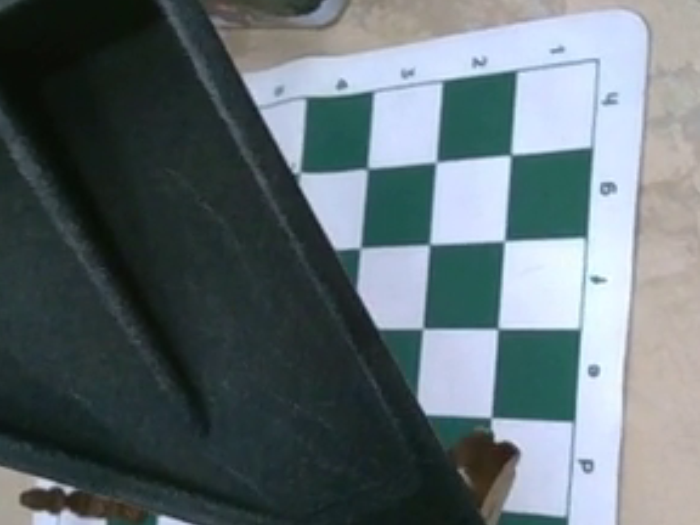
Quick one: depth of the spot at pixel 613,331?
Answer: approx. 39.9 centimeters
Depth-wise, the spot at pixel 448,100 or the spot at pixel 236,387: which comes first?
Answer: the spot at pixel 236,387
how far away is the spot at pixel 219,377 from the camera in this shot
Answer: approx. 12.3 centimeters
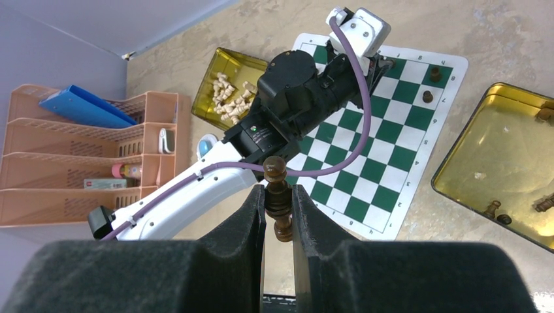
Quick one: depth of the spot at pixel 279,12?
Answer: approx. 64.9 centimeters
Depth-wise, the spot at pixel 454,40 or the spot at pixel 260,87: which comes first?
Answer: the spot at pixel 260,87
how far away is the spot at pixel 476,89 from the camera in this shot
Answer: approx. 43.7 centimeters
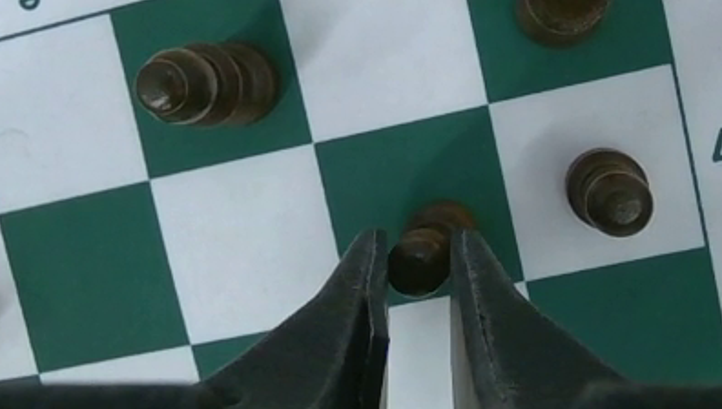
Quick one: depth of the spot at pixel 112,163?
Answer: approx. 17.5 centimeters
Depth-wise, the spot at pixel 66,227 or the spot at pixel 702,247: which comes first?
Answer: the spot at pixel 702,247
how far away is the spot at pixel 2,265 from the camera in this shot
Answer: approx. 18.3 centimeters
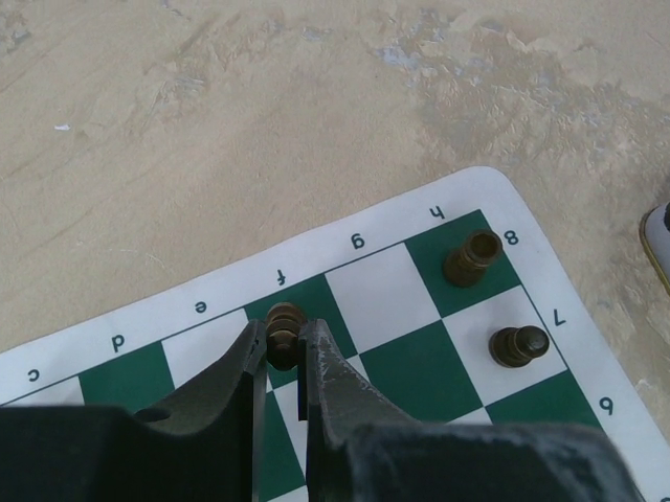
Quick one: depth of the spot at pixel 589,73?
Answer: approx. 22.5 centimeters
Depth-wise, the spot at pixel 252,205 or the spot at pixel 96,453: which comes first?
Answer: the spot at pixel 96,453
how far away is the spot at pixel 39,212 from the camera in this shot
Answer: approx. 20.6 centimeters
